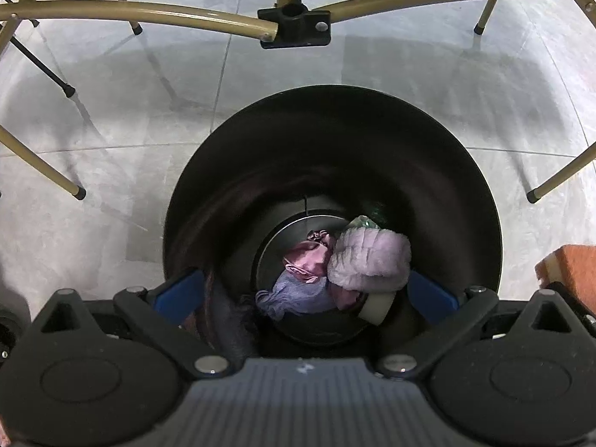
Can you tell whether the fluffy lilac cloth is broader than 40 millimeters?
Yes.
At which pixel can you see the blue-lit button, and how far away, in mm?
I don't see a blue-lit button.
